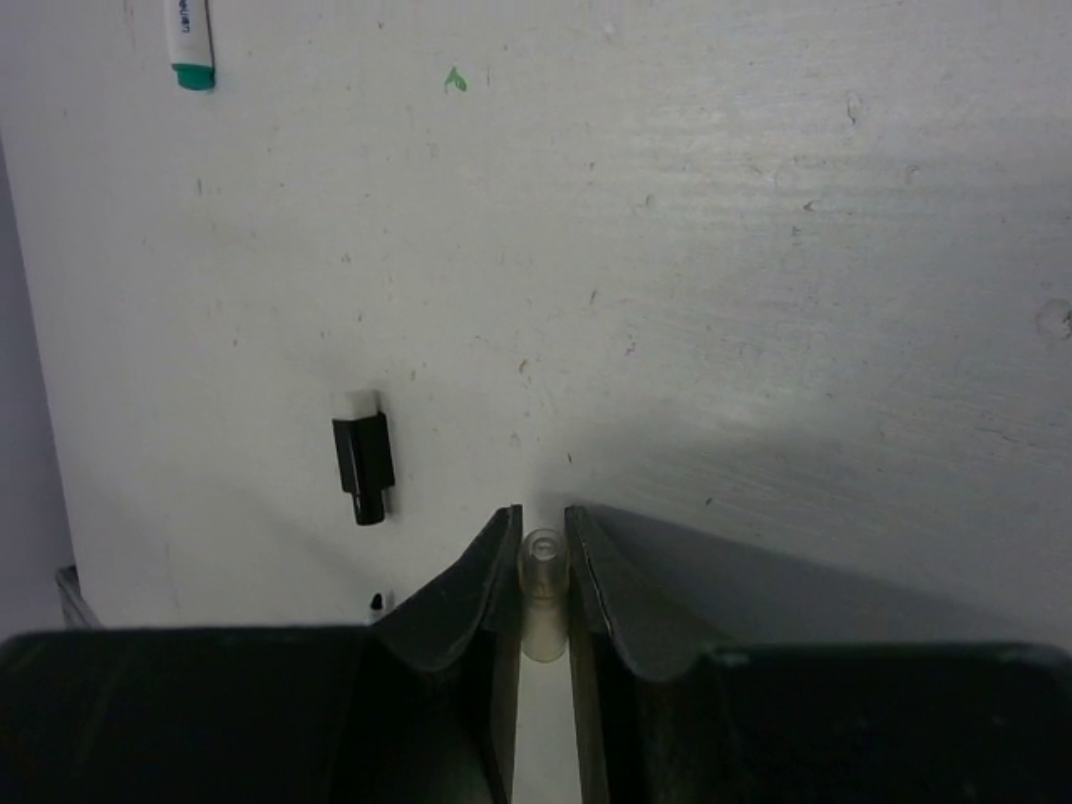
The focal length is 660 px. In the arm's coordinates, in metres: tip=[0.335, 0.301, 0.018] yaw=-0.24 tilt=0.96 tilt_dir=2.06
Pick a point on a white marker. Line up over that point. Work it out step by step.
White marker: pixel (188, 41)
Where the gripper would land: (561, 485)
Offset right in the image: about -0.166 m
Offset up in the image: about 0.126 m
Image right, in the arm's axes = (cos(yaw), sin(yaw)) = (cos(-0.24), sin(-0.24)) = (0.971, -0.238)
Image up, in the arm's axes = (-sin(yaw), cos(yaw)) = (0.238, 0.971)
Move = offset right * image right + offset up * image up = -0.166 * (0.971, -0.238) + 0.126 * (0.238, 0.971) = (-0.131, 0.162) m
Target = tip + move = (0.335, 0.301) + (-0.131, 0.162) = (0.204, 0.463) m
Distance to move = sqrt((-0.131)^2 + 0.162^2) = 0.208 m
Lined up before moving (within 0.02 m)? 0.208 >= 0.02, so no
